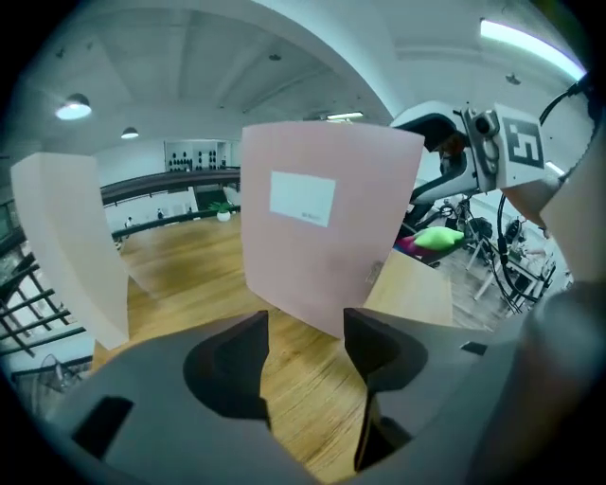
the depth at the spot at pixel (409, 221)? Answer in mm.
1740 mm
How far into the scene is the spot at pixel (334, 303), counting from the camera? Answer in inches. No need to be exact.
8 in
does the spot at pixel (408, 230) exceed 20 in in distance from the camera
yes
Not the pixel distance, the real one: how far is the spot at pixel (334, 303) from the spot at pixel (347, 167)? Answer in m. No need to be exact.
0.19 m
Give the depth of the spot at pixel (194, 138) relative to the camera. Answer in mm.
3940 mm
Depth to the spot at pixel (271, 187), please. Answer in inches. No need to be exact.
8 in
